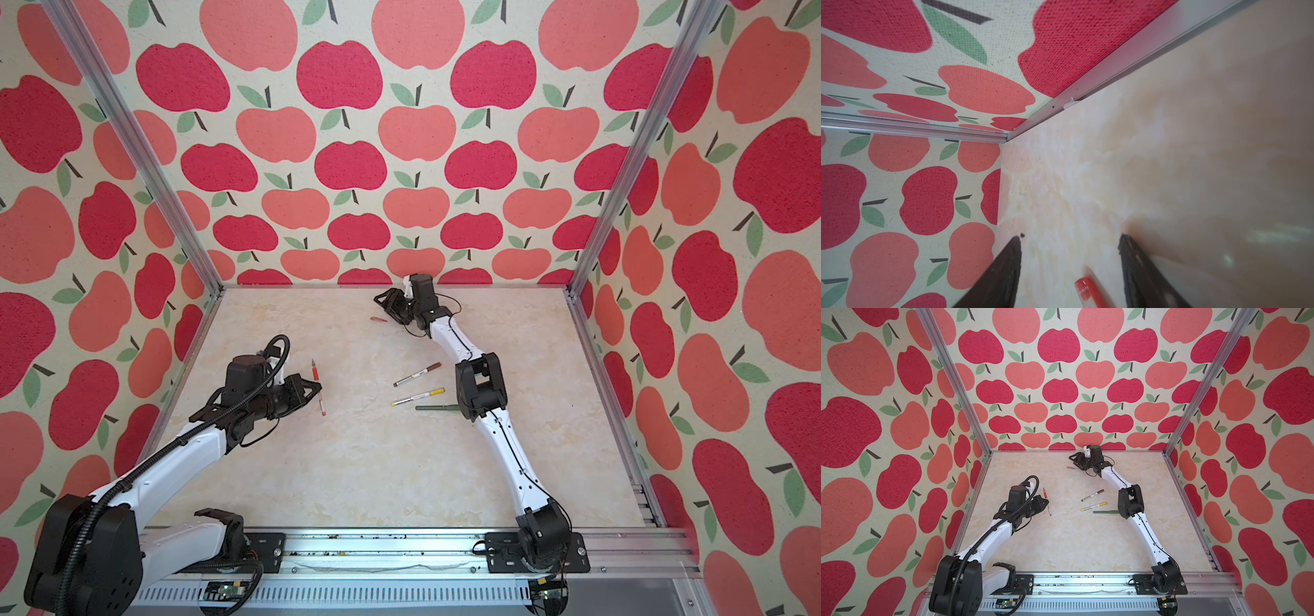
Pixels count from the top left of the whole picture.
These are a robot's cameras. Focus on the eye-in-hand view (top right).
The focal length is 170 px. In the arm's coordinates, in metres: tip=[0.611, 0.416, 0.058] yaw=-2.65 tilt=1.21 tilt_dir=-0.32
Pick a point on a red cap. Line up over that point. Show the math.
Red cap: pixel (1088, 292)
Going straight down, the gripper lands at: (1111, 238)
Error right in the picture ≈ -0.026 m
Error up in the picture ≈ -0.036 m
Picture right, in the arm's axes = (cos(yaw), sin(yaw)) = (cos(-2.65), sin(-2.65)) = (-0.882, -0.472)
Picture up, in the arm's axes = (-sin(yaw), cos(yaw)) = (0.472, -0.882)
Move = error right × picture right + error up × picture up = -0.026 × (-0.882, -0.472) + (-0.036) × (0.472, -0.882) = (0.006, 0.044) m
New position = tip + move = (0.611, 0.416) + (0.006, 0.044) = (0.617, 0.460) m
Distance to move = √(0.006² + 0.044²) = 0.044 m
Lined up already (within 0.02 m)? 0.044 ≥ 0.02, so no
